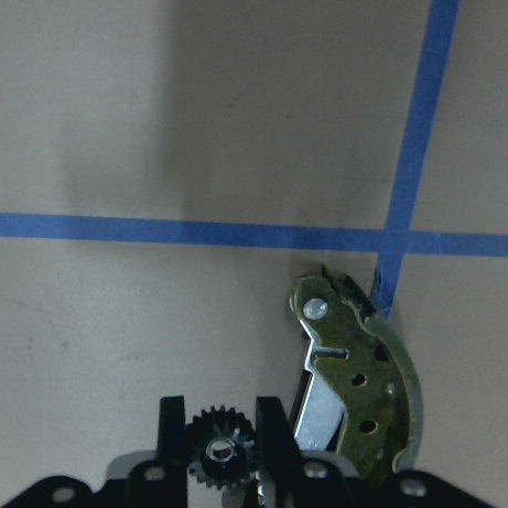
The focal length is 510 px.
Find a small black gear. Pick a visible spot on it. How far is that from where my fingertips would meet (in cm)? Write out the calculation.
Where the fingertips would meet: pixel (219, 428), depth: about 16.0 cm
Small black gear: pixel (219, 435), depth: about 15.2 cm
Forward = object depth - fingertip depth = 15.2 - 16.0 = -0.8 cm
Right of the fingertips: about -0.1 cm
Down from the fingertips: about -0.1 cm
Distance = sqrt(forward^2 + right^2 + down^2) = sqrt((-0.8)^2 + (-0.1)^2 + (-0.1)^2) = 0.8 cm
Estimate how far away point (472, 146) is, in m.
0.192
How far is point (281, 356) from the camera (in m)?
0.226
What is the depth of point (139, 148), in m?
0.188
